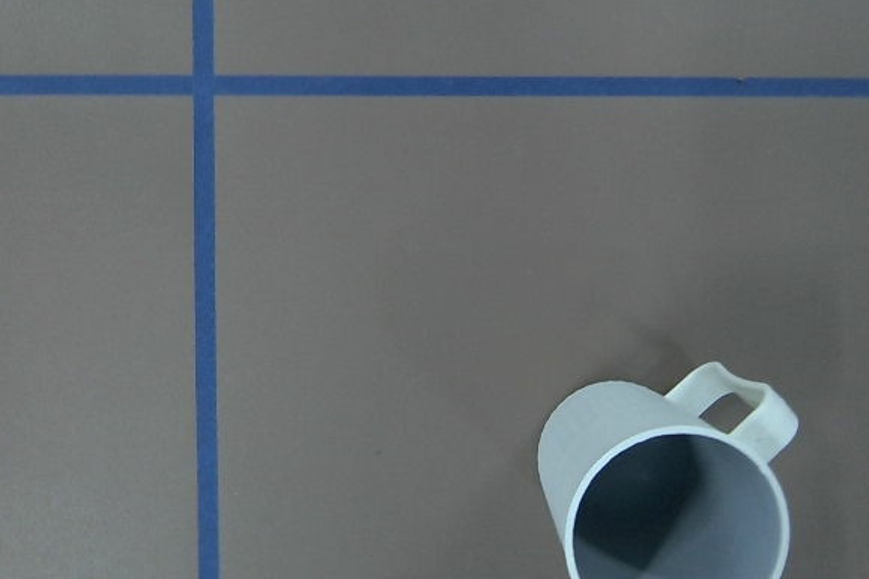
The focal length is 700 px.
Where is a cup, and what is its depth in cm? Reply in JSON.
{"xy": [668, 504], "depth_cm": 33.8}
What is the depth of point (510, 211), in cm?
34.6
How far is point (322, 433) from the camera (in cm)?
34.2
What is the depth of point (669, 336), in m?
0.351
